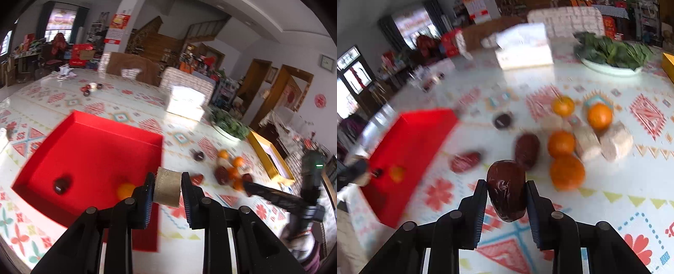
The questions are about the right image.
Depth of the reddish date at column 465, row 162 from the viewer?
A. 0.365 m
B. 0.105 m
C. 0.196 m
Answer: C. 0.196 m
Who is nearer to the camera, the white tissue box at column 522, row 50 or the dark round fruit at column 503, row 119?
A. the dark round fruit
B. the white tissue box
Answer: A. the dark round fruit
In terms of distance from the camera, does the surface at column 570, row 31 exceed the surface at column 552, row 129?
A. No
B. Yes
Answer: B. Yes
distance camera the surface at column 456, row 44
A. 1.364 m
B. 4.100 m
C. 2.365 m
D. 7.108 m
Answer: C. 2.365 m
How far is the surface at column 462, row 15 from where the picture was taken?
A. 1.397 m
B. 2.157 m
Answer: B. 2.157 m
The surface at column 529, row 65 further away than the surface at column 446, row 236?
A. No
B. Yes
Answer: B. Yes
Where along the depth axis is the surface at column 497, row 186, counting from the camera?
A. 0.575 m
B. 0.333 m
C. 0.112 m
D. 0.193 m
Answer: C. 0.112 m
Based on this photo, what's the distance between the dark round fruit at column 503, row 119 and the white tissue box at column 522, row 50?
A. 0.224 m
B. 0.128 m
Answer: A. 0.224 m
